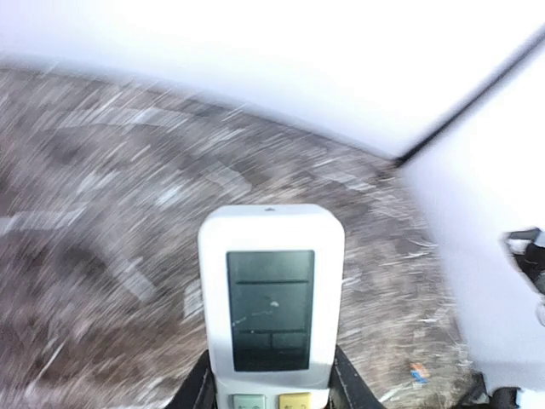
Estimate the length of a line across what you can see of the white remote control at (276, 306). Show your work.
Real span ≈ 3.6 cm
Edges: (204, 306), (339, 306)
Span in pixels = 339 − 204 = 135 px
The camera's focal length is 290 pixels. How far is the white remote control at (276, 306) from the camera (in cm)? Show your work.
Distance = focal length × real span / span in pixels = 290 × 3.6 / 135 = 7.7 cm
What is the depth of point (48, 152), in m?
0.332
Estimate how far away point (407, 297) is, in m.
0.556
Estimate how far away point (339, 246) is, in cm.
7.1
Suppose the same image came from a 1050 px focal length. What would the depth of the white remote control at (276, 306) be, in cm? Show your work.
Distance = focal length × real span / span in pixels = 1050 × 3.6 / 135 = 28.0 cm
